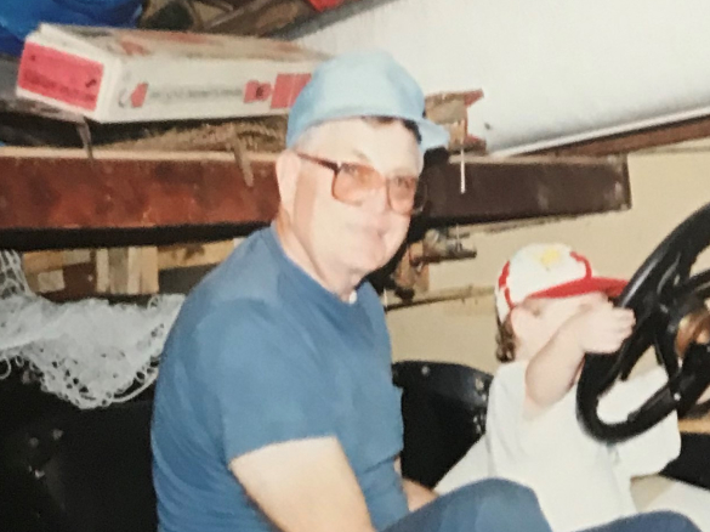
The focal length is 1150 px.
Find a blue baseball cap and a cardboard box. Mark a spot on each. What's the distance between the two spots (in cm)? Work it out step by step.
Blue baseball cap: at (364, 97), depth ≈ 205.2 cm
Cardboard box: at (160, 73), depth ≈ 205.2 cm
Difference across the image ≈ 36.4 cm
Depth difference = 205.2 - 205.2 = 0.0 cm
Total distance = sqrt(difference across the image^2 + depth difference^2) = sqrt(36.4^2 + 0.0^2) = 36.4 cm
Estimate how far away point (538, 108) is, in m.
2.546
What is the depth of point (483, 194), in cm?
255.8
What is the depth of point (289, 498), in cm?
183.2
